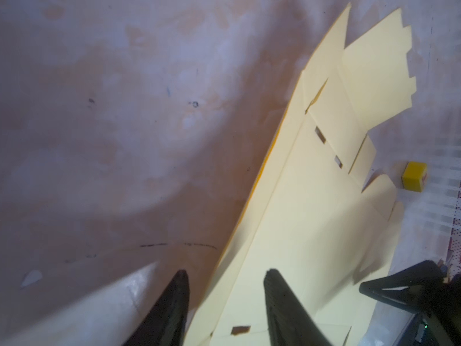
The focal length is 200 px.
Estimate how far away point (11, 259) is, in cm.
7.5
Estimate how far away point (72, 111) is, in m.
0.078
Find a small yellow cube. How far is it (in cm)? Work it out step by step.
Position in the image: (413, 175)
Opposite edges: (411, 190), (416, 162)
Apparent size = sqrt((416 - 411)**2 + (190 - 162)**2) = 28 px
Real size ~ 3.8 cm
Distance from the camera = focal length * real size / apparent size = 200 * 3.8 / 28 = 27.1 cm
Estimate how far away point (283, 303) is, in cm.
7.2
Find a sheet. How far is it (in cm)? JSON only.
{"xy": [306, 195], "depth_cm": 14.5}
